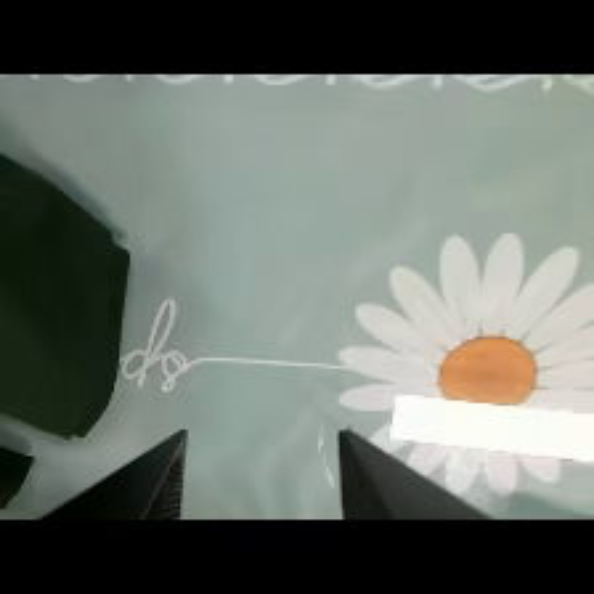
What distance separates pixel (385, 346) from the camera?
Answer:
roughly 24.6 cm
What is the distance between the camera and pixel (107, 160)?
Answer:
roughly 23.2 cm
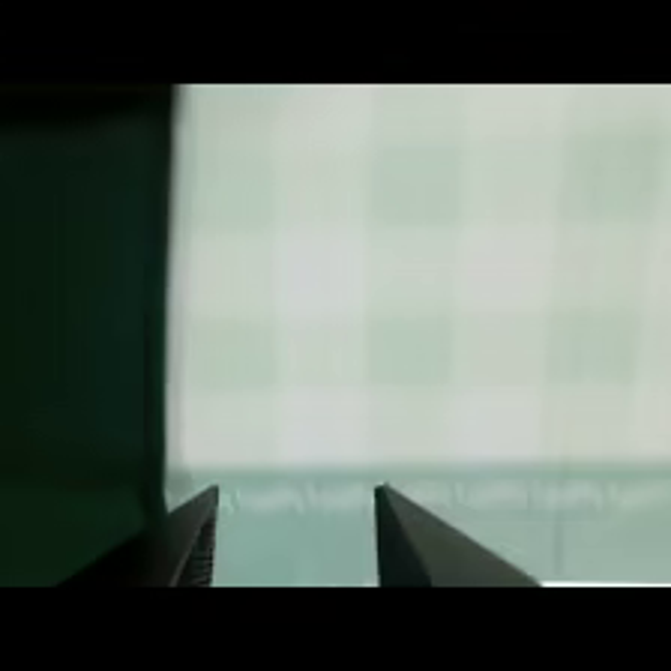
What distance separates pixel (64, 148) from the camera?
Answer:
roughly 29.7 cm
What is the distance between the camera and pixel (402, 399)?
Answer:
roughly 32.1 cm
